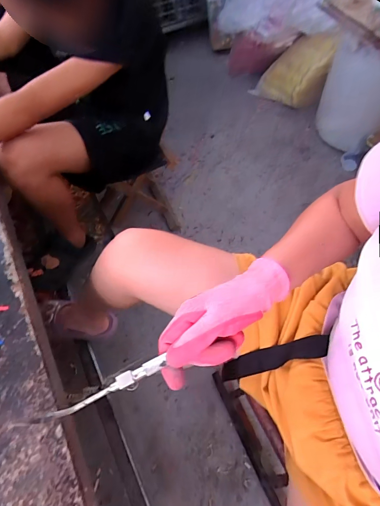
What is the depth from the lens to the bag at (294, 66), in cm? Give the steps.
Edge pixels: (320, 33), (294, 108)
True span parallel to the image plane ≈ 33.2 cm
Span in pixels = sqrt((320 - 294)^2 + (108 - 33)^2) = 79 px
Focal length ≈ 330 px
Distance = focal length * true span / span in pixels = 330 * 33.2 / 79 = 138.7 cm
